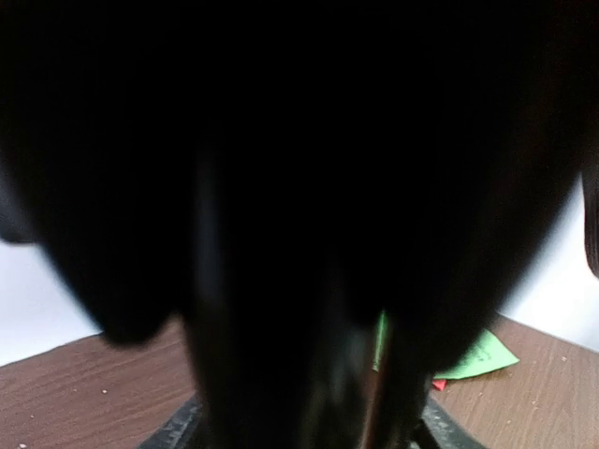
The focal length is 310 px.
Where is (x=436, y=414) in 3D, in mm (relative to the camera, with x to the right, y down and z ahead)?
(30, 43, 62)

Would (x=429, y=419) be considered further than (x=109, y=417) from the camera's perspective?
No

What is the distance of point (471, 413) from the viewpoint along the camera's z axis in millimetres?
318

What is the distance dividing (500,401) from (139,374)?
492 millimetres

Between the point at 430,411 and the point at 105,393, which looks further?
the point at 105,393

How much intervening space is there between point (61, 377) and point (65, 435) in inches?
4.27

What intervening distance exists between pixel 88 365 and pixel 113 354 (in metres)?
0.04

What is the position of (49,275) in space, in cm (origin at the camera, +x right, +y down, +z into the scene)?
(-38.6, 6.2, 35.7)

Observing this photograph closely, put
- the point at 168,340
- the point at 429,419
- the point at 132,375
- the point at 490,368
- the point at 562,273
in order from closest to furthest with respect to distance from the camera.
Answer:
the point at 429,419
the point at 132,375
the point at 490,368
the point at 168,340
the point at 562,273

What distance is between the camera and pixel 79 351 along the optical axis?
0.37 m

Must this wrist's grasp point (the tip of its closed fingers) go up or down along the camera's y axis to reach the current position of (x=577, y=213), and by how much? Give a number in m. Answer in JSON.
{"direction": "up", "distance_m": 0.090}

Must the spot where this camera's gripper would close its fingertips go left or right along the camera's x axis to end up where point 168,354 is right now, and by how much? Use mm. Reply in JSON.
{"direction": "left", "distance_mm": 205}

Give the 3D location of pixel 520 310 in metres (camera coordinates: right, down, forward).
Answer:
(0.423, 0.152, 0.517)

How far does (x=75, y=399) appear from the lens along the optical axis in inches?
11.41

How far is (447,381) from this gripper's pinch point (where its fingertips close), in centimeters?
37.8

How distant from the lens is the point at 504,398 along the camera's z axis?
33.2cm

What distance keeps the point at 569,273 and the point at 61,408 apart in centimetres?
85.0

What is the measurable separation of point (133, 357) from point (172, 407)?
11.8cm

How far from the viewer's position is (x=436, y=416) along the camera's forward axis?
0.201 feet

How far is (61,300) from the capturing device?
14.79 inches

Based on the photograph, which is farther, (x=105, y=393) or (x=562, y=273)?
(x=562, y=273)

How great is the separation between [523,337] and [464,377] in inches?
7.26

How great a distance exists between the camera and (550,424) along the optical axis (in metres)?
0.27

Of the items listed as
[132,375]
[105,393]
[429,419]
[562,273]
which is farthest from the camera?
[562,273]

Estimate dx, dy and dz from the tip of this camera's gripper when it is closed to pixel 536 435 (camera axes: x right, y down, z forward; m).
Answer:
(0.283, 0.198, 0.171)

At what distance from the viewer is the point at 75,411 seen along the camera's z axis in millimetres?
274

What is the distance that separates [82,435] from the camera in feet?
0.81
